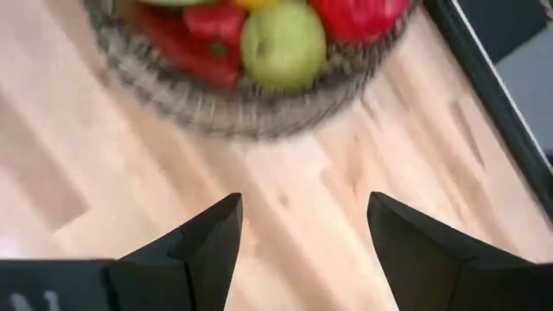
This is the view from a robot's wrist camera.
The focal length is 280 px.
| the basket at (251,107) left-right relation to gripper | left |
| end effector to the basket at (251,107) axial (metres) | 0.244 |
